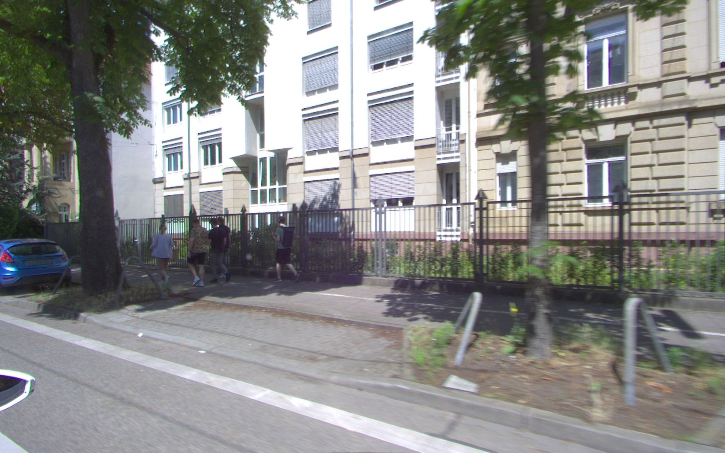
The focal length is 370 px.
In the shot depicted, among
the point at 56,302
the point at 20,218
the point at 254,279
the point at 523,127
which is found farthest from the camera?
the point at 20,218

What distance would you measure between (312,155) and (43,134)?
13.2 meters

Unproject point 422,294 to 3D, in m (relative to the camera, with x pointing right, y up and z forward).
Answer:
(1.33, -1.32, 8.32)

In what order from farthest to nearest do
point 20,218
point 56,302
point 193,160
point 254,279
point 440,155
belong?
point 20,218
point 193,160
point 440,155
point 254,279
point 56,302

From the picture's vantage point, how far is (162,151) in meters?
24.6

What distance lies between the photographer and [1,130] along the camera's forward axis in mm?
16246

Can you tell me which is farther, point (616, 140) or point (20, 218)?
point (20, 218)

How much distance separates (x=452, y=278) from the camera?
10148 millimetres

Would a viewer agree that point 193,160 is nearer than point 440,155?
No

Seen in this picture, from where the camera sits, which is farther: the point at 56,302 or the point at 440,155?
the point at 440,155

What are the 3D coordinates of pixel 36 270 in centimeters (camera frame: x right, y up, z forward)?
(-887, -97, 1007)

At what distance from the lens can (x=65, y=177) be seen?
3265cm

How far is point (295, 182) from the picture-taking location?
61.1 feet

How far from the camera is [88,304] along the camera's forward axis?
24.6 ft

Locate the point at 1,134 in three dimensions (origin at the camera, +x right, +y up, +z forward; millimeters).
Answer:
(-16404, 4324, 16834)

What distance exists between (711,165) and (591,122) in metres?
10.6

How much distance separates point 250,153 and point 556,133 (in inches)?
733

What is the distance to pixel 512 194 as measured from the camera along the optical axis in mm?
14648

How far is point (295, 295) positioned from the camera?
839cm

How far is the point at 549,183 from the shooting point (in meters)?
3.77

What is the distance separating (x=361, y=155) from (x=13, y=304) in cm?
1238

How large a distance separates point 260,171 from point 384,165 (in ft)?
27.1

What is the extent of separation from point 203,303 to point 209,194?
15734 millimetres
